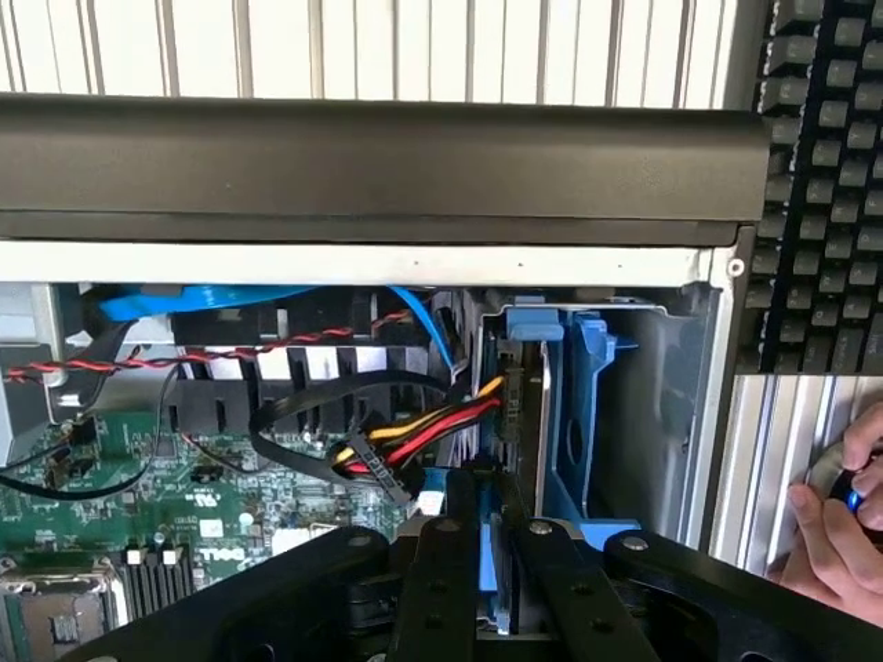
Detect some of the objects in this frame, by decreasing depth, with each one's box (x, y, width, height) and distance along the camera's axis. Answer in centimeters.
1. green circuit board: [0, 412, 406, 177], 33.2 cm
2. black keyboard: [740, 0, 143, 375], 30.2 cm
3. black cable: [0, 368, 179, 134], 29.5 cm
4. blue plastic bracket: [544, 313, 91, 208], 21.6 cm
5. blue plastic bracket: [505, 306, 59, 36], 16.5 cm

